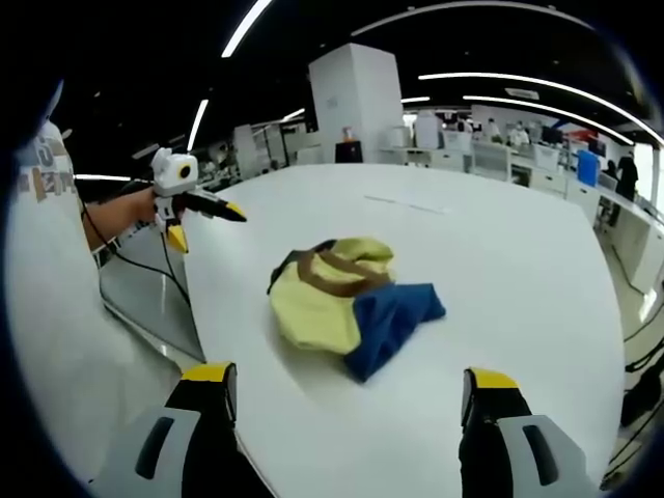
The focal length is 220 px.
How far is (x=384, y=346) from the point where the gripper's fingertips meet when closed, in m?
0.090

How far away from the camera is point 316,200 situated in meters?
0.722

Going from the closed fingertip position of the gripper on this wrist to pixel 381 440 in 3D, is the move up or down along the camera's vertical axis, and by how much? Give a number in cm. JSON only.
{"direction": "down", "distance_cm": 8.6}

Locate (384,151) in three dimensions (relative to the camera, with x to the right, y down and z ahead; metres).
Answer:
(0.588, -1.645, 2.837)

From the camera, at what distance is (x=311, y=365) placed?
21.0cm

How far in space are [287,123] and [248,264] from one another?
19.653ft

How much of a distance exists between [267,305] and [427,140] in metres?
2.605

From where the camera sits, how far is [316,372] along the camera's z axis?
0.202m

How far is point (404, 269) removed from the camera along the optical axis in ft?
1.084

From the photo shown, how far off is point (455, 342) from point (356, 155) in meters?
2.956

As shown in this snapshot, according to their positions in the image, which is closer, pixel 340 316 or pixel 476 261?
pixel 340 316

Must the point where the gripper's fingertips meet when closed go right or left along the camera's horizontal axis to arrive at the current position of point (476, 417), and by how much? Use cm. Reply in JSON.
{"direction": "right", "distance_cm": 3.8}

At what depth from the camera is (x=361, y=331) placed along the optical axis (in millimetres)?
200

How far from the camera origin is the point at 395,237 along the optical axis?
0.422m

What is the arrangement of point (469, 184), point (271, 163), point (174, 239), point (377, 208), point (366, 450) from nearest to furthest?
point (366, 450) < point (174, 239) < point (377, 208) < point (469, 184) < point (271, 163)

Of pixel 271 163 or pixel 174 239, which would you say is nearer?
pixel 174 239

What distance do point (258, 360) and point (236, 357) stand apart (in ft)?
0.111

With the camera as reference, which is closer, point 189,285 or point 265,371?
point 265,371

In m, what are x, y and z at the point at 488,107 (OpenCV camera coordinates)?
(3.953, -4.350, 3.858)

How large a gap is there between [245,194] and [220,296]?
0.967 metres

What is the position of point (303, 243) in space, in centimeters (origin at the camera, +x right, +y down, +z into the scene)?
(-8.4, -4.8, 45.6)

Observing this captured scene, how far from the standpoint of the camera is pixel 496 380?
0.072 metres

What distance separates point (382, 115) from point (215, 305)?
3.369 m

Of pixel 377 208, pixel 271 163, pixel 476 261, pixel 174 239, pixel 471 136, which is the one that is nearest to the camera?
pixel 174 239

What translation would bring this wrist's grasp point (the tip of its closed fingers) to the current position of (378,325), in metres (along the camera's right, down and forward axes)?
(0.021, 0.000, 0.073)

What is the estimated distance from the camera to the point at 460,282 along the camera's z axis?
0.284 meters

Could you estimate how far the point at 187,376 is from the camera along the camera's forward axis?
7.6cm
